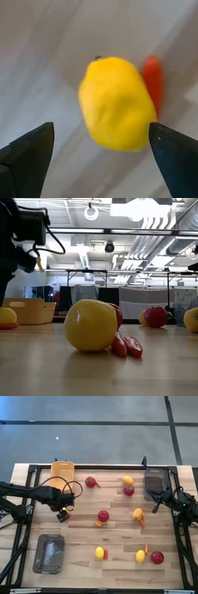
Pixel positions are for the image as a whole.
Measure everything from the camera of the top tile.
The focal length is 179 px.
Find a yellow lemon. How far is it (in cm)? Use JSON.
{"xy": [116, 104], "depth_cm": 10.6}
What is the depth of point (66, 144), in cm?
16.9
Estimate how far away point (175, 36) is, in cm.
13.3
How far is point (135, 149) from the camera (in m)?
0.115
